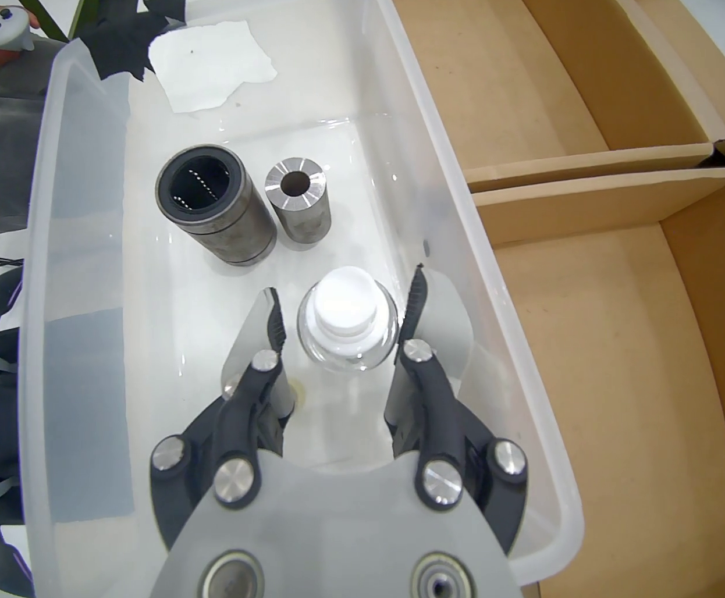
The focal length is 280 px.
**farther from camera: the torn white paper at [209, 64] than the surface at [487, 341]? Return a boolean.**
true

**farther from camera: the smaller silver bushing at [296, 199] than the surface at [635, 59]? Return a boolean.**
false

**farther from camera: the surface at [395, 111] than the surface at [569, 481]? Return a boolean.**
true

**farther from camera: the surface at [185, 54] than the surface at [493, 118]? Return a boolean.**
false

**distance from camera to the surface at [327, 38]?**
17.3 cm

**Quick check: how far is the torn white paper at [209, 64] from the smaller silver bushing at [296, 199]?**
11.4 cm

